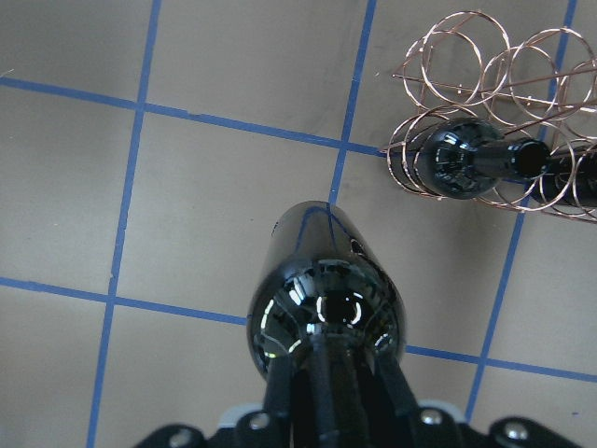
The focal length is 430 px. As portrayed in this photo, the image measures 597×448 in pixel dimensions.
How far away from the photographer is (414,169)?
0.408 metres

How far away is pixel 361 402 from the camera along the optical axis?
12.2 cm

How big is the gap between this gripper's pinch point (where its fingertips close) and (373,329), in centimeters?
2.6

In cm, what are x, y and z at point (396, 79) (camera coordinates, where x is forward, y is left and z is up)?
(51.6, -11.1, 16.9)

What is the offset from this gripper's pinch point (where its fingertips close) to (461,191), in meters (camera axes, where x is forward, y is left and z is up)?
(0.210, -0.124, 0.085)

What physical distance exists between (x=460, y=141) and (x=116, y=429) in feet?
1.779

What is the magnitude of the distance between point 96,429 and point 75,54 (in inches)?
18.41

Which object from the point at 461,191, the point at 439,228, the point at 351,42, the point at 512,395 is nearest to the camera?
the point at 461,191

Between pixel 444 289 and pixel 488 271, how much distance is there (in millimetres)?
61

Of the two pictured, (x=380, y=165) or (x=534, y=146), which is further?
(x=380, y=165)

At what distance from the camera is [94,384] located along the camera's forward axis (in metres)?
0.548

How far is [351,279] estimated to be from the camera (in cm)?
17.9

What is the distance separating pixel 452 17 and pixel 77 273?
548 mm

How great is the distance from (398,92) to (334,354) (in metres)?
0.434

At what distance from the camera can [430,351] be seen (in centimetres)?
56.3

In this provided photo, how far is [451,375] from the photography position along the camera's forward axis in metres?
0.568

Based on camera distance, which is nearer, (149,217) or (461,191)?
(461,191)

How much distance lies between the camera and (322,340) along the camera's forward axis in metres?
0.155

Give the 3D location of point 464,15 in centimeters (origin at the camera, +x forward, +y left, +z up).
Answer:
(50.9, -19.0, 24.4)

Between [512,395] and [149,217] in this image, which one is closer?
[149,217]

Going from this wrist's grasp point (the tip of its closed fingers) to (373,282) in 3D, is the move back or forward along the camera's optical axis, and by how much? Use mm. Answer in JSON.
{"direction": "forward", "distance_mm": 23}

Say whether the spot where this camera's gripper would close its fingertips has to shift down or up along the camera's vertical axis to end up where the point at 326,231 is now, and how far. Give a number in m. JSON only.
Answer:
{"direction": "up", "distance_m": 0.055}

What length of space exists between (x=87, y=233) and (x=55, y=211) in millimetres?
45

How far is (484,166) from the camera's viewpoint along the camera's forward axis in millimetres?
319

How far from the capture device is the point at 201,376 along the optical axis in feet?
1.816

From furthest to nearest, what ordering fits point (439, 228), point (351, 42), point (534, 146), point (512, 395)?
point (512, 395) → point (439, 228) → point (351, 42) → point (534, 146)

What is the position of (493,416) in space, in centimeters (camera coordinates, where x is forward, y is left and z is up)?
(57.9, -25.6, -26.4)
